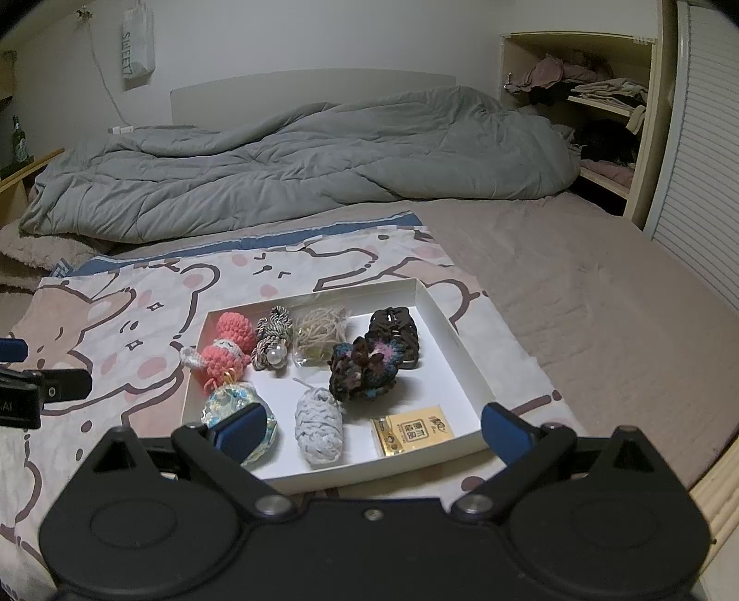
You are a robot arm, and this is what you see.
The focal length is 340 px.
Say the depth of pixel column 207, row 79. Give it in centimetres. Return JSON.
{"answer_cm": 95.8}
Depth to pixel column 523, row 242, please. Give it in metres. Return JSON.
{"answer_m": 0.739}
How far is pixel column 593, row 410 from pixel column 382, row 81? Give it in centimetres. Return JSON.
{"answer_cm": 134.0}
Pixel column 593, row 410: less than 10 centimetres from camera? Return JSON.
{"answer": false}
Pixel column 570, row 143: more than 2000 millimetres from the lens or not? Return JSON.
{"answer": false}
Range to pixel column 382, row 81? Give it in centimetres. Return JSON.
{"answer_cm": 113.1}
